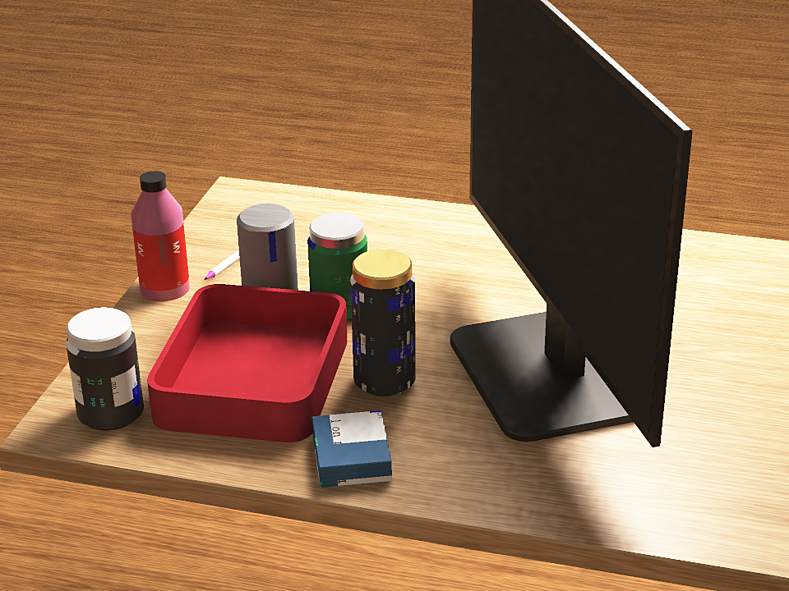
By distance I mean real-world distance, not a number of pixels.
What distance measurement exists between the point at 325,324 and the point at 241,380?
13.3 centimetres

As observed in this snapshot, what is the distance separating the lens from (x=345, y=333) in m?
1.655

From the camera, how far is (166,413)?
152.0 cm

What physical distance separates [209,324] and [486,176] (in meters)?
0.365

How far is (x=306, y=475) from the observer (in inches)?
57.67

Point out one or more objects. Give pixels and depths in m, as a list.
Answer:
- bottle (159,240): 1.710 m

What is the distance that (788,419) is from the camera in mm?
1534

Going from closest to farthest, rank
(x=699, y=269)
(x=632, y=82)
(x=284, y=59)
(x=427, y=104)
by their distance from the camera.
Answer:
(x=632, y=82) < (x=699, y=269) < (x=427, y=104) < (x=284, y=59)

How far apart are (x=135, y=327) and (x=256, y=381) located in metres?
0.190

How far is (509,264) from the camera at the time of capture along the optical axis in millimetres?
1816

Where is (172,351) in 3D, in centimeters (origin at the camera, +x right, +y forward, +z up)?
(-24.1, 158.3, -6.1)

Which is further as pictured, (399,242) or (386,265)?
(399,242)

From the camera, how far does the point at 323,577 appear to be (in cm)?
235.8

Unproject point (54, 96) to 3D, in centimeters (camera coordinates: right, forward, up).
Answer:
(-93.3, 401.3, 54.7)

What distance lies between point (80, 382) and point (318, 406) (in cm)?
24.6

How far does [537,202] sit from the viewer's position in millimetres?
1541

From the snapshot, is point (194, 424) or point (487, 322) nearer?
point (194, 424)

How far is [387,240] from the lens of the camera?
6.147ft
